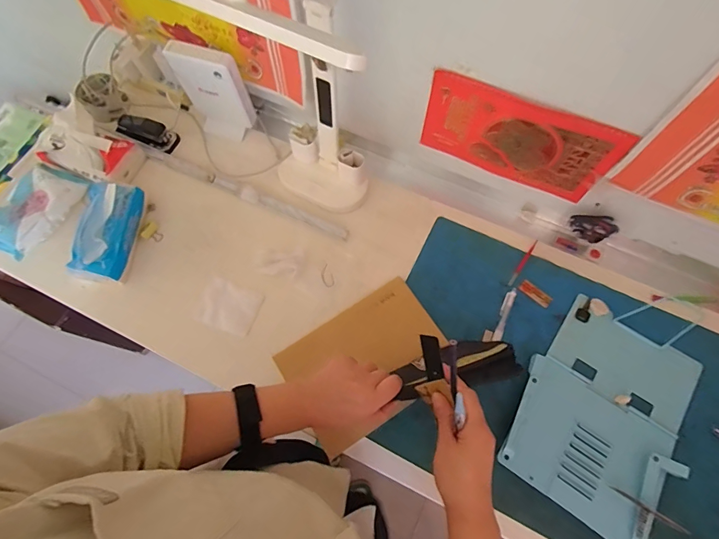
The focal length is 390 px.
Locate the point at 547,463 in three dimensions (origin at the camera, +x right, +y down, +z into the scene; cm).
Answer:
(25.8, 26.6, 53.2)

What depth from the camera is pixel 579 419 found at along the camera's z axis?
0.561 metres

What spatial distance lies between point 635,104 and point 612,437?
1.450 feet

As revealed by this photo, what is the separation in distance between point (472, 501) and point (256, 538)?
231mm

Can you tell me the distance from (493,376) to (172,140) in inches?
27.38

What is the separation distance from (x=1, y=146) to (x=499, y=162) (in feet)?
4.110

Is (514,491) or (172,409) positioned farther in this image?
(514,491)

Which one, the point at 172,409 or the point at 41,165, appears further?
the point at 41,165

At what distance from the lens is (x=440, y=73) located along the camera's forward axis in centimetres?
53.0

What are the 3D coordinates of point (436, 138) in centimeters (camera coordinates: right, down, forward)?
(12.7, -21.7, 64.0)

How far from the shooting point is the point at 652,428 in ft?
1.838

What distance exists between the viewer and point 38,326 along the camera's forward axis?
4.635 ft

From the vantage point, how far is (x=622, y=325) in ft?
2.005

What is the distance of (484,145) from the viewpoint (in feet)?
1.990

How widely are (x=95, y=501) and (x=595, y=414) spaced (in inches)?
24.05

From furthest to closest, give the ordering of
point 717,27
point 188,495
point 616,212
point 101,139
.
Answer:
1. point 101,139
2. point 616,212
3. point 717,27
4. point 188,495

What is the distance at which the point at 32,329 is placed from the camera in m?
1.407

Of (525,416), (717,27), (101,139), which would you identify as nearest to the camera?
(717,27)

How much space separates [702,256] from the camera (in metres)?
0.597

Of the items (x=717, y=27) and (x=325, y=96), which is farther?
(x=325, y=96)

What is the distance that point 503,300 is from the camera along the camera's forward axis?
638mm

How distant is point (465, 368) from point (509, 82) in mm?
369

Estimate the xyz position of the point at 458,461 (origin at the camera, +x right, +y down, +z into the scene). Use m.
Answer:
(0.104, 0.202, 0.408)
